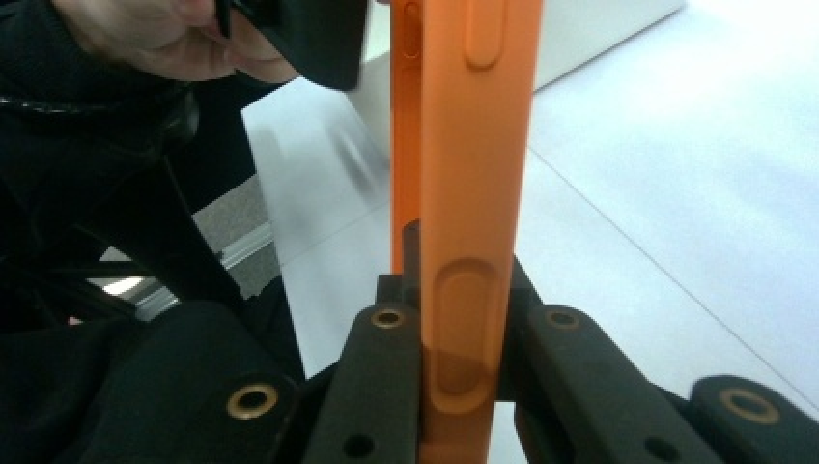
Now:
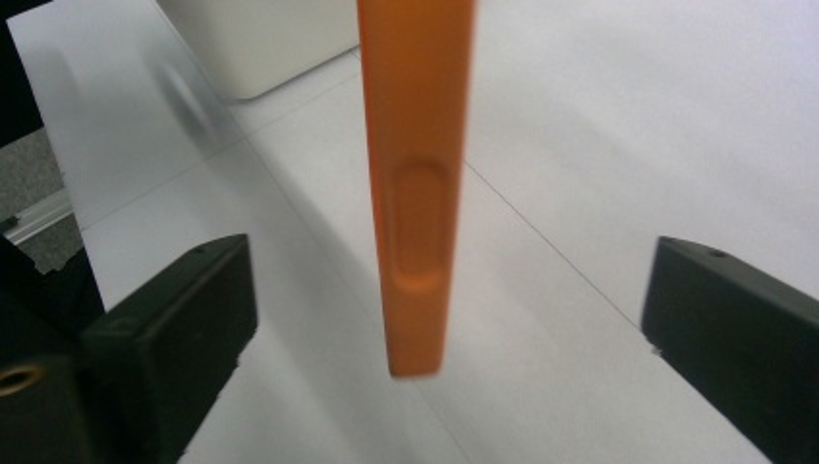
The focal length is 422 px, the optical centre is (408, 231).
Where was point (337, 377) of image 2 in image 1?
hidden
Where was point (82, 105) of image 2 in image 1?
[284, 169]
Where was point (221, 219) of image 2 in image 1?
[381, 261]
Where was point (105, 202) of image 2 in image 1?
[297, 244]
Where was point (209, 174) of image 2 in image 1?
[373, 224]
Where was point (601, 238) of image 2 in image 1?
[760, 297]
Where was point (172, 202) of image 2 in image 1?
[345, 245]
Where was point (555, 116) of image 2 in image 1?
[704, 168]
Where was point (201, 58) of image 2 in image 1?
[373, 131]
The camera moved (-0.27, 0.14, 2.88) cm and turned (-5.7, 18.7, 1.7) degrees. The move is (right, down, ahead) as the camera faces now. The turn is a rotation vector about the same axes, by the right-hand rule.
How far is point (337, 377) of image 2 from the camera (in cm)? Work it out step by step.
In image 1: hidden, so can't triangulate
Depth ~ 18.7 cm
